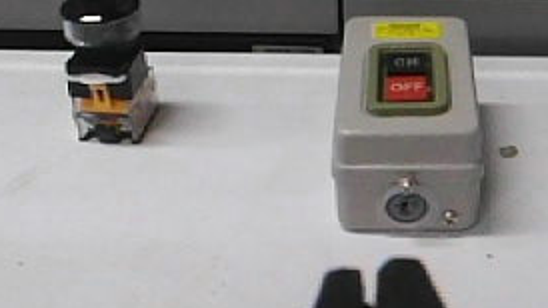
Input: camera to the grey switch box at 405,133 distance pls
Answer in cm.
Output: 37.0 cm
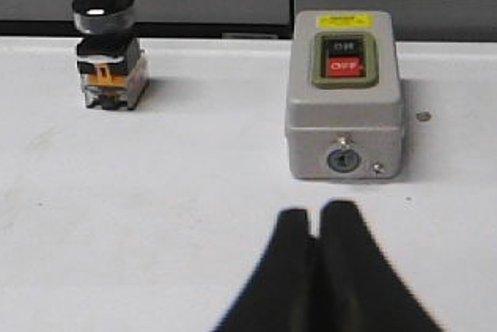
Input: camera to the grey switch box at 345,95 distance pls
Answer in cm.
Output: 37.5 cm
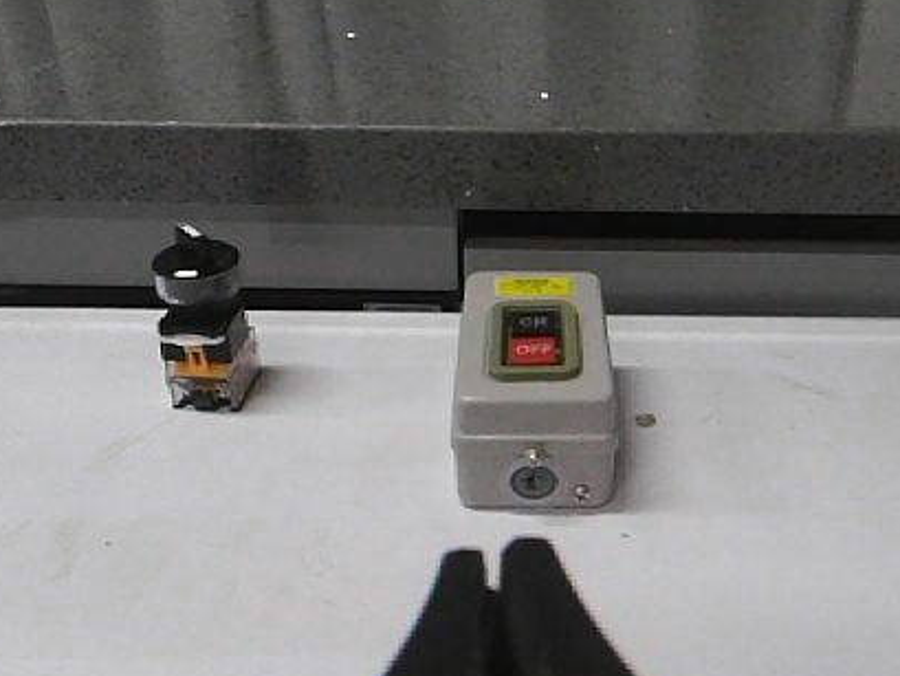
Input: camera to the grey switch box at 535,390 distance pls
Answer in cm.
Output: 37.5 cm
